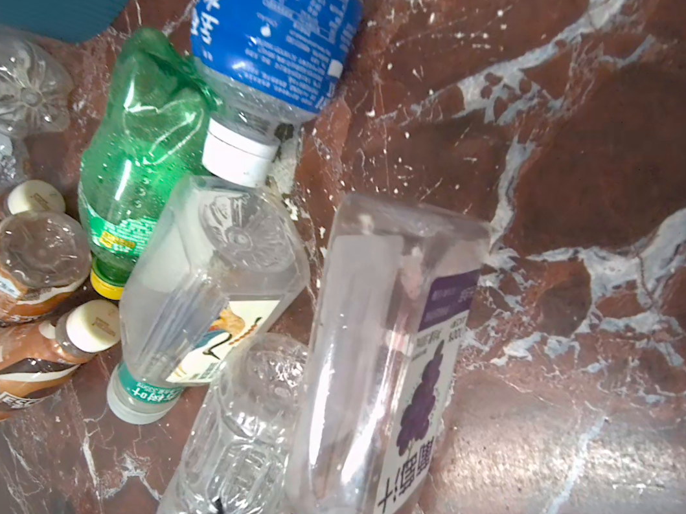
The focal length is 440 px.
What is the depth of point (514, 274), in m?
0.18
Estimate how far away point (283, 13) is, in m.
0.16
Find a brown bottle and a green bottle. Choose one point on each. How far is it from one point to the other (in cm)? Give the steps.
Brown bottle: pixel (27, 360), depth ≈ 30.9 cm
Green bottle: pixel (148, 142), depth ≈ 20.4 cm
Difference across the image ≈ 17.9 cm
Depth difference = 30.9 - 20.4 = 10.5 cm
Distance = √(difference across the image² + depth difference²) = √(17.9² + 10.5²) = 20.8 cm
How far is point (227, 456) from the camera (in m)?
0.19
